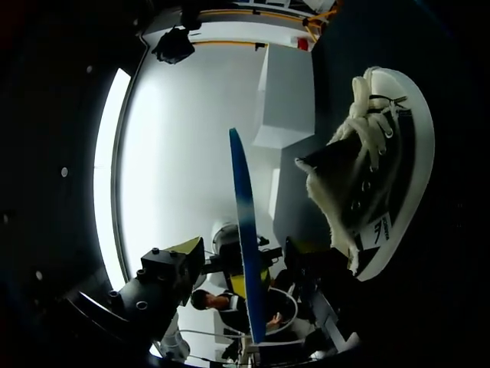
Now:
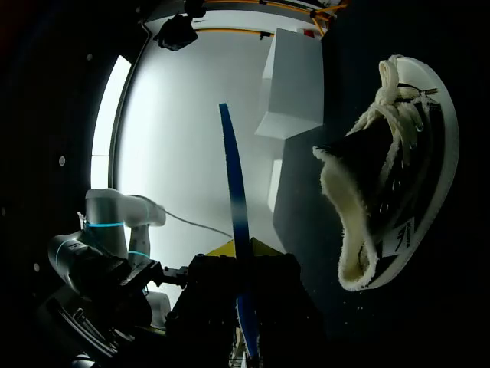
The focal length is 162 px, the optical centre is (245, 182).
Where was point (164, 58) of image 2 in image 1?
[162, 71]
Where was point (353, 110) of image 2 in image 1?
[340, 118]
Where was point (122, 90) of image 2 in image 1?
[123, 103]
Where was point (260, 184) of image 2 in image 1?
[261, 193]
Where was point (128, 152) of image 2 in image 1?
[130, 164]
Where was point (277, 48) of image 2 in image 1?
[270, 63]
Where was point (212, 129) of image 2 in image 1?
[212, 140]
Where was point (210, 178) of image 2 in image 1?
[211, 188]
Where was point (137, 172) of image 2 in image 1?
[139, 183]
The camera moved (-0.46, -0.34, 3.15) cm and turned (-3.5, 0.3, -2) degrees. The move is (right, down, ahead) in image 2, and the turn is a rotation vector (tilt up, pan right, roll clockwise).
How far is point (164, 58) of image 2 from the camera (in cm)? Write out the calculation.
Same point in image 1: (162, 71)
Lens distortion: too large to triangulate
Depth by eye ≈ 130.8 cm
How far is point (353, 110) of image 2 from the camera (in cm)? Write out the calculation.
Same point in image 1: (340, 118)
Lens distortion: too large to triangulate
Depth by eye ≈ 22.2 cm
